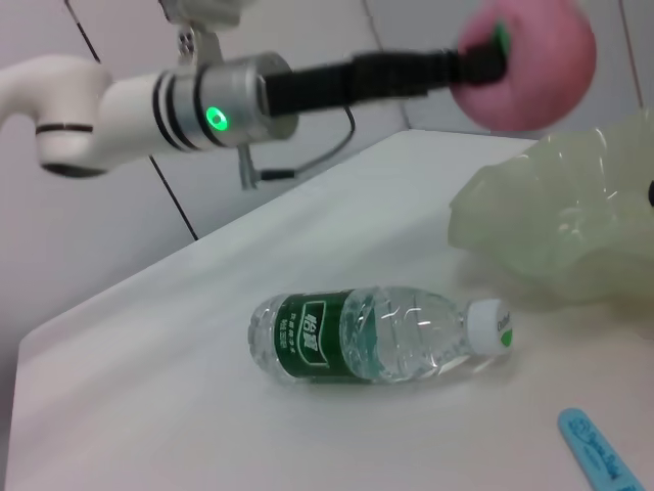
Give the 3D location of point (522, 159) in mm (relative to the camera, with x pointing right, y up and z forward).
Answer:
(155, 72, 511)

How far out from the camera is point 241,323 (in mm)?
564

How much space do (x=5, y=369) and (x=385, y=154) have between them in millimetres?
562

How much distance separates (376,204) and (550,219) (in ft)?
0.781

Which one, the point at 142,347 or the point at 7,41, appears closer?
the point at 142,347

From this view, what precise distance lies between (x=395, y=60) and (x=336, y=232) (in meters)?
0.322

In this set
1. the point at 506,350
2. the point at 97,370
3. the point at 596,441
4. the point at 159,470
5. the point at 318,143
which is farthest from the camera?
the point at 318,143

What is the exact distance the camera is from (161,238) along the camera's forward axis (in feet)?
2.803

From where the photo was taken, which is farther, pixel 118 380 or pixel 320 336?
pixel 118 380

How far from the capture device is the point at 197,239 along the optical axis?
833mm

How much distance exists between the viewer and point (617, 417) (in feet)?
1.017

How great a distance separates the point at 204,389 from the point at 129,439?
6.5 cm

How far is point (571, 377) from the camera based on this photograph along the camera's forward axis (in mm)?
346

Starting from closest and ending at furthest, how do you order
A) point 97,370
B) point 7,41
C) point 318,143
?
point 97,370 < point 7,41 < point 318,143

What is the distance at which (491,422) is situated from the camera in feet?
1.115

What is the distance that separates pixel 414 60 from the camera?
363mm

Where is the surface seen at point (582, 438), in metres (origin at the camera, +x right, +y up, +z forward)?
(0.119, -0.091, 0.298)

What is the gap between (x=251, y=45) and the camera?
81.8 centimetres

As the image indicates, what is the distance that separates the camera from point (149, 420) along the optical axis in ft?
1.573

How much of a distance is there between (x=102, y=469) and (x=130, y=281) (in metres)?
0.371

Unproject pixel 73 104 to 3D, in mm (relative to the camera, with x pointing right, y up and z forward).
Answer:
(-190, 103, 454)

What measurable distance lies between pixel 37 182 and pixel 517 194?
578mm

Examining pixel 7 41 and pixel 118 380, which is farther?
pixel 7 41
